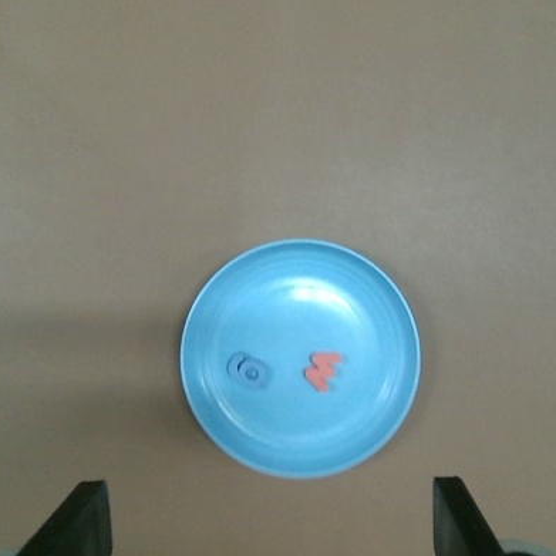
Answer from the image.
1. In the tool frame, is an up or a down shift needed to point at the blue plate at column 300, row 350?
The gripper should go down.
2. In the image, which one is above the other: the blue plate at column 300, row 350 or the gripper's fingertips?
In the image, the blue plate at column 300, row 350 is above the gripper's fingertips.
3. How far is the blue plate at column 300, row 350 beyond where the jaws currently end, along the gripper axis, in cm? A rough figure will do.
It's 30 cm.
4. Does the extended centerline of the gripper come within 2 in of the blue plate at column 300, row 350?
Yes
